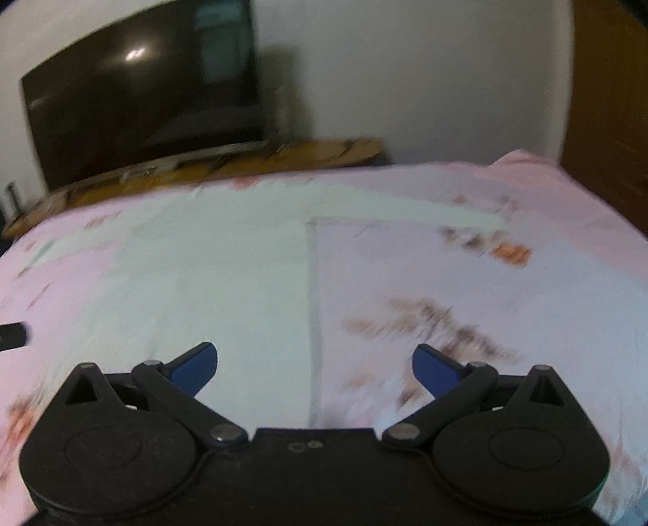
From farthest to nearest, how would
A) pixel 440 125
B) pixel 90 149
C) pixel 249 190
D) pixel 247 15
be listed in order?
pixel 440 125
pixel 90 149
pixel 247 15
pixel 249 190

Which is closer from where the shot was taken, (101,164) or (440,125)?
(101,164)

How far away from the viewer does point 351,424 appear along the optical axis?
0.23 metres

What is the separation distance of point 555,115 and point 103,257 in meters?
2.11

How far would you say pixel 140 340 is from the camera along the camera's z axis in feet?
0.99

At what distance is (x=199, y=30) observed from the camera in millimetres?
776

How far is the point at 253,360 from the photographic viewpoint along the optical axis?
28.8 centimetres

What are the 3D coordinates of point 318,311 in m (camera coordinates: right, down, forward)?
(-0.004, 0.046, 0.343)

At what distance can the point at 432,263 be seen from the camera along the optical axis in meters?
0.41

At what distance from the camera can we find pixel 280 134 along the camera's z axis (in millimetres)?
1195

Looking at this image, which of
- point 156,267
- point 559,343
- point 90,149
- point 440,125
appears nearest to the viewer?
point 559,343

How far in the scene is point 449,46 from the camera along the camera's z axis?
40.72 inches

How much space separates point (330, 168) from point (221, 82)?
535mm

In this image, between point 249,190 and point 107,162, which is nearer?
point 249,190

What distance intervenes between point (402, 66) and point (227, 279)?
1.27m

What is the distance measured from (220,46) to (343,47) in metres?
0.53

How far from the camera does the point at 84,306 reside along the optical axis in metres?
0.35

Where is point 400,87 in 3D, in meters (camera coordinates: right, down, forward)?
(0.357, -0.837, 1.171)

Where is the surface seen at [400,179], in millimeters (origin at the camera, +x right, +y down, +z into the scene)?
(185, -218, 682)

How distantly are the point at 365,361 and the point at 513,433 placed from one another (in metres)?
0.24

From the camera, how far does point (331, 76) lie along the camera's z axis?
1.14 metres

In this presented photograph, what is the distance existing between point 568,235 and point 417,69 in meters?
1.07

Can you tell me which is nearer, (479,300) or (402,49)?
(479,300)
